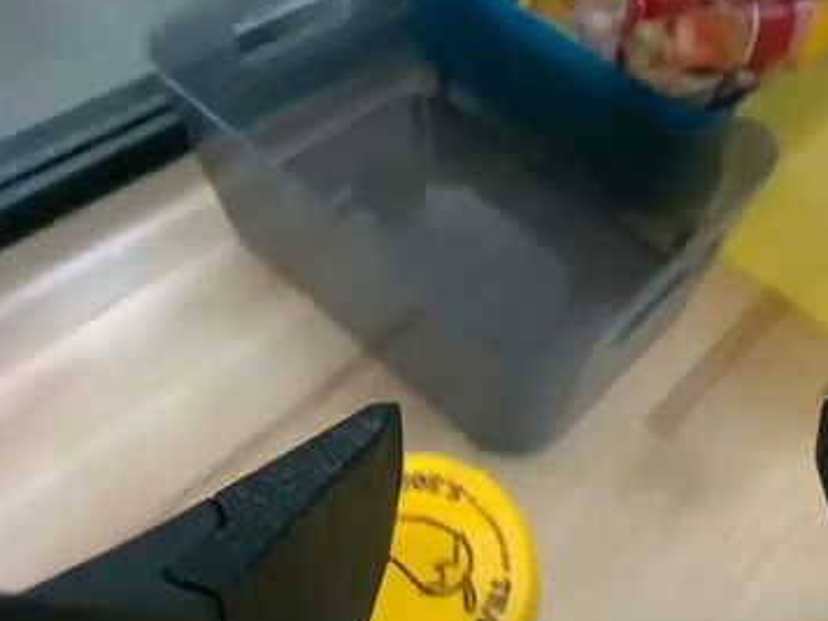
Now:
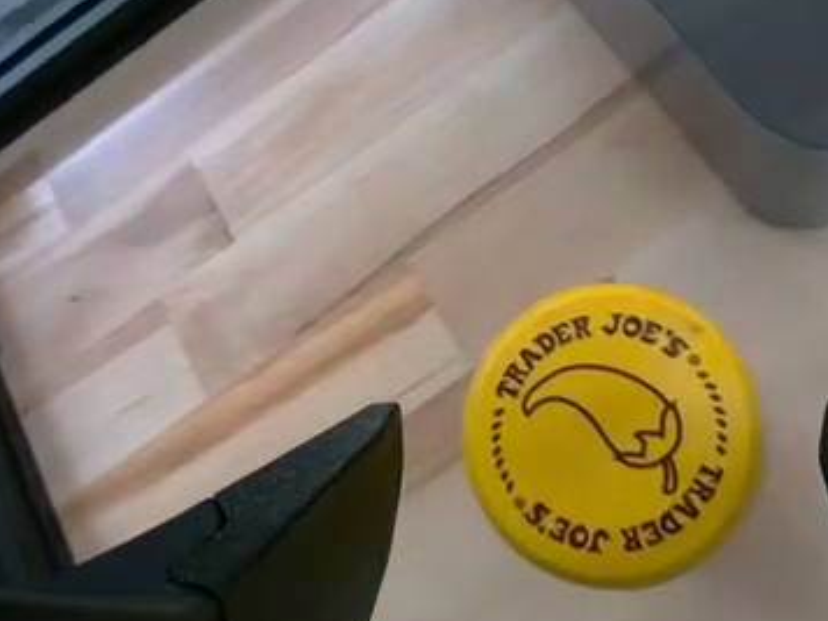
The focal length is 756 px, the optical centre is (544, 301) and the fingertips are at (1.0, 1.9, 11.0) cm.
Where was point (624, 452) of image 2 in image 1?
[427, 583]
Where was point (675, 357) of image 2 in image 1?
[457, 501]
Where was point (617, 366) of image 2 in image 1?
[412, 512]
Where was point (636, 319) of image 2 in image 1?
[423, 477]
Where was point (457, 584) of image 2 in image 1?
out of view
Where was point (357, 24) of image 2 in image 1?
[93, 318]
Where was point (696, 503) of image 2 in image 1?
[494, 614]
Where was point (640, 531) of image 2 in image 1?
out of view
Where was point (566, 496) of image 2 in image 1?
out of view
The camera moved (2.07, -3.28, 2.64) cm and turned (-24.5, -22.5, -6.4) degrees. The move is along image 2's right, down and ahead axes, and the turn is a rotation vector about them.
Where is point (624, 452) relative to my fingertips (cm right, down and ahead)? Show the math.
Match in image 1: (427, 583)
Lens distortion: small
Without the rotation = (427, 583) rotated by (24.5, 22.5, 6.4) degrees = (719, 248)
Parallax in y = 248 - 452 = -204 px
Pixels from centre = 248 - 301 = -53 px
Depth = (focal length · move down - pixels from centre · move ahead) / parallax = (756 · (-3.28) - (-53) · 2.64) / (-204) = (-2479.68 - (-139.92)) / (-204) = -2339.76 / (-204) = 11.5 cm
Right of the camera = (x - centre x) · depth / focal length = (624 - 544) · 11.5 / 756 = 1.2 cm
Down from the camera = (y - centre y) · depth / focal length = (452 - 301) · 11.5 / 756 = 2.3 cm
Offset = (right, down, depth) - fingertips = (1.2, 2.3, 11.5) - (1.0, 1.9, 11.0) = (0.2, 0.4, 0.5) cm
If I closed now, would that point be between the fingertips? yes
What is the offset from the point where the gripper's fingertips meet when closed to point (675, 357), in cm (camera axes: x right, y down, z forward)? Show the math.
Match in image 1: (457, 501)
Lens distortion: small
Without the rotation = (457, 501) rotated by (24.5, 22.5, 6.4) degrees = (759, 176)
Parallax in y = 176 - 357 = -181 px
Pixels from centre = 176 - 301 = -125 px
Depth = (focal length · move down - pixels from centre · move ahead) / parallax = (756 · (-3.28) - (-125) · 2.64) / (-181) = (-2479.68 - (-330)) / (-181) = -2149.68 / (-181) = 11.9 cm
Right of the camera = (x - centre x) · depth / focal length = (675 - 544) · 11.9 / 756 = 2.1 cm
Down from the camera = (y - centre y) · depth / focal length = (357 - 301) · 11.9 / 756 = 0.9 cm
Offset = (right, down, depth) - fingertips = (2.1, 0.9, 11.9) - (1.0, 1.9, 11.0) = (1.1, -1.0, 0.9) cm
If I closed now, would that point be between the fingertips? maybe
